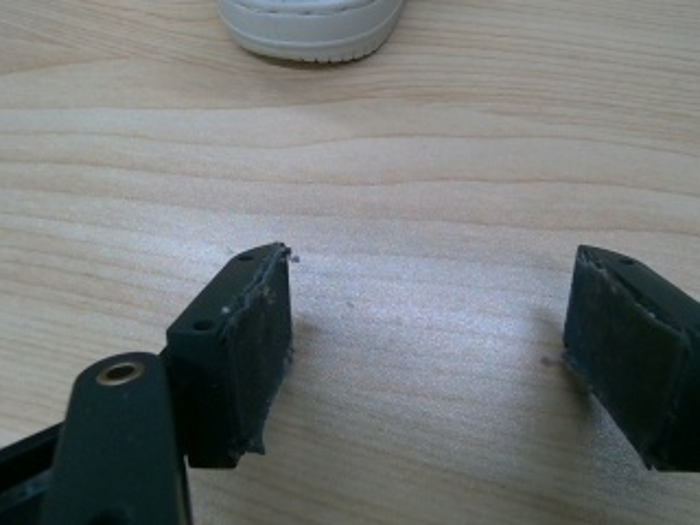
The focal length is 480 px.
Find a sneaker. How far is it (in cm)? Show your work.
Position in the image: (296, 29)
Opposite edges: (230, 31), (390, 31)
Size in pixels = 390 - 230 = 160 px
Physical size ≈ 4.9 cm
Distance = focal length · physical size / size in pixels = 480 · 4.9 / 160 = 14.7 cm
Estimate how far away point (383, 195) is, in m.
0.126
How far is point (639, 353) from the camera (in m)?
0.071
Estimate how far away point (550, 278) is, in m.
0.115
